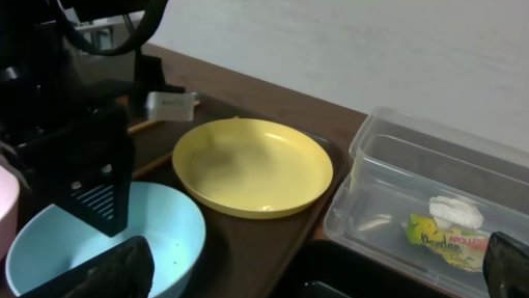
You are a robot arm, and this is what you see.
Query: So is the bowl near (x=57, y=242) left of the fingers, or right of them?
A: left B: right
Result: A
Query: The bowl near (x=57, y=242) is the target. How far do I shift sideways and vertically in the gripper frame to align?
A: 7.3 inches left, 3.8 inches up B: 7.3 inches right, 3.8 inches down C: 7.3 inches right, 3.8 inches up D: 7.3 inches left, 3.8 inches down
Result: D
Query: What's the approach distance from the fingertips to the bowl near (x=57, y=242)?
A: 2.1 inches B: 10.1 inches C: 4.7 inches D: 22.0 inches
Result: C
